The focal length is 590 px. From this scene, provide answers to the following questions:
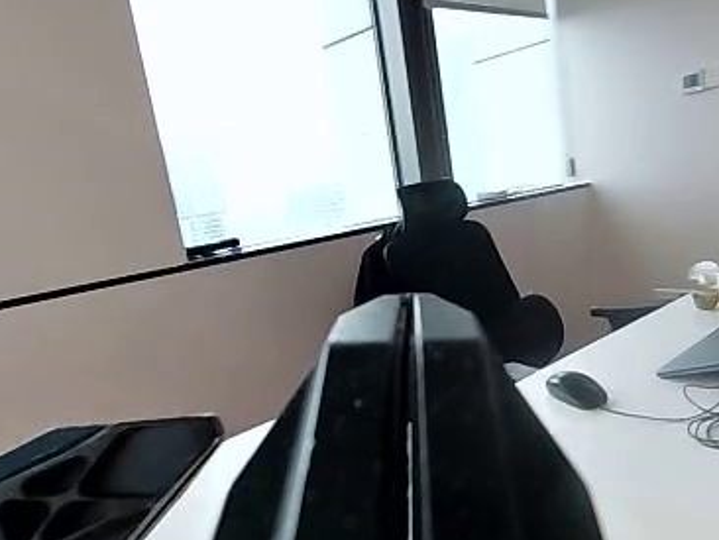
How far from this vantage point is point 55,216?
1395mm

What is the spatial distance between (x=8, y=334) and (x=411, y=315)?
1413 millimetres

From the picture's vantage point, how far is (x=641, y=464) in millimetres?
658

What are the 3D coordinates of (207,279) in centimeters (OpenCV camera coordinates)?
(-37.1, 2.5, 152.2)

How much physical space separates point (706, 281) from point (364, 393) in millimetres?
1381

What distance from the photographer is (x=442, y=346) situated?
2.91 inches

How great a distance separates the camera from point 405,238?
5.192 feet

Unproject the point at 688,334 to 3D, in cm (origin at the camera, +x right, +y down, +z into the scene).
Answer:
(60.8, 12.0, 104.5)

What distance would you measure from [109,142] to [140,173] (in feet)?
0.307

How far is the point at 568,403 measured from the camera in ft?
2.793

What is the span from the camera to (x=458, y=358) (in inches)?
2.82

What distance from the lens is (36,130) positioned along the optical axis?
1.380 metres

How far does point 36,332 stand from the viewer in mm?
1326

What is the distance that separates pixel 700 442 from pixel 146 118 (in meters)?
1.359

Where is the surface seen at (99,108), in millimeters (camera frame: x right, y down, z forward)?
(-589, -368, 1449)

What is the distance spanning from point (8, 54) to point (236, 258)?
2.108 ft

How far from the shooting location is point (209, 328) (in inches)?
59.73
